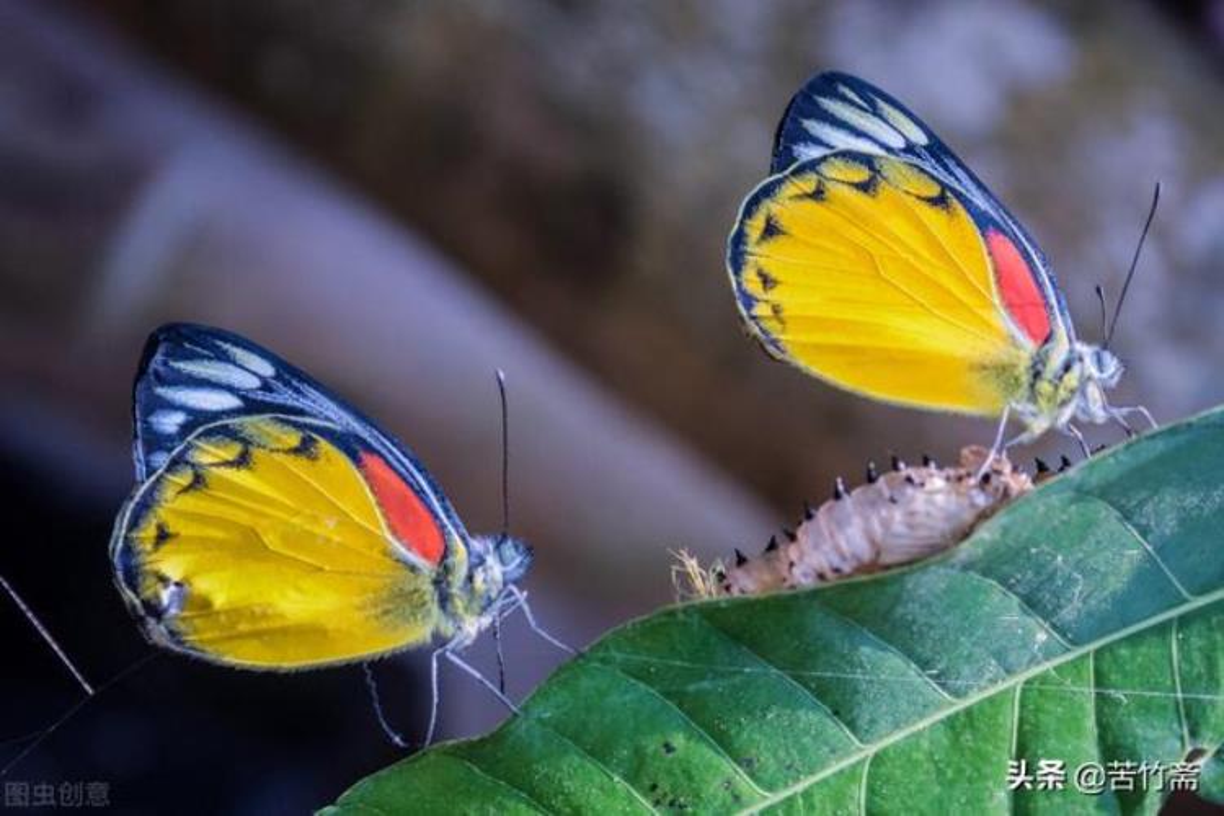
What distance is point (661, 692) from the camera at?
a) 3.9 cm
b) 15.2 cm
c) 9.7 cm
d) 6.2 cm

b

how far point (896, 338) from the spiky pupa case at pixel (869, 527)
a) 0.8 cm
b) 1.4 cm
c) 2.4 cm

c

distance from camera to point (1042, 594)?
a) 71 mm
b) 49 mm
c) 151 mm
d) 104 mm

c

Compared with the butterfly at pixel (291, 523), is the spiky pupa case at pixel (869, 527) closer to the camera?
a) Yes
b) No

a

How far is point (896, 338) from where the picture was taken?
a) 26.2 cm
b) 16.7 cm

b

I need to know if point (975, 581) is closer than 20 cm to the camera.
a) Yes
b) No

a

